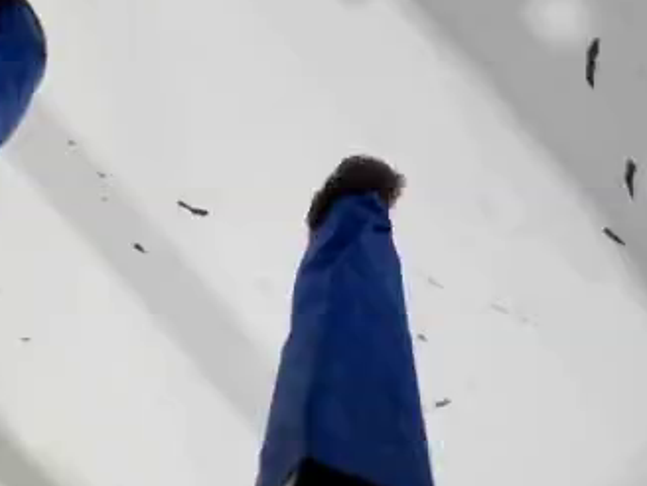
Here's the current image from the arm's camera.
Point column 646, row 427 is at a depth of 26.7 centimeters.
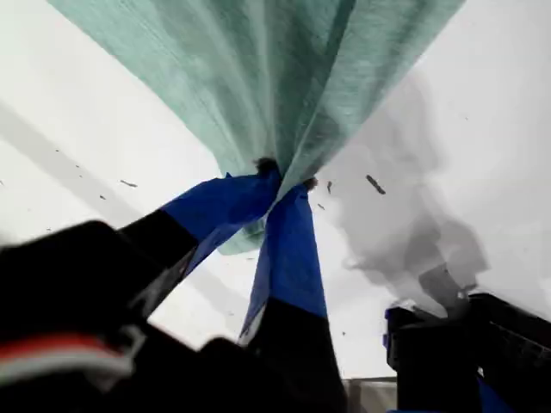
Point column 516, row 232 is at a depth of 22.1 centimeters.
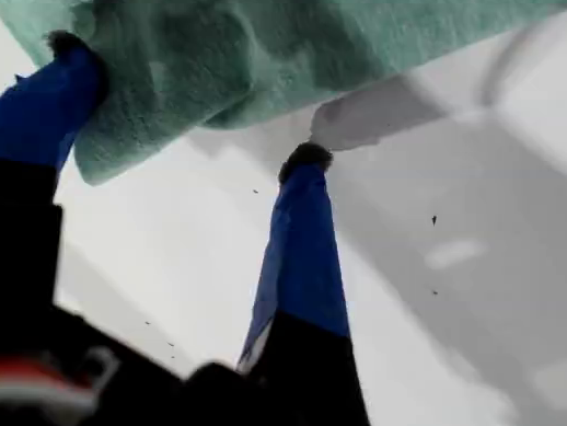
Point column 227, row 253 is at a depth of 19.2 centimeters.
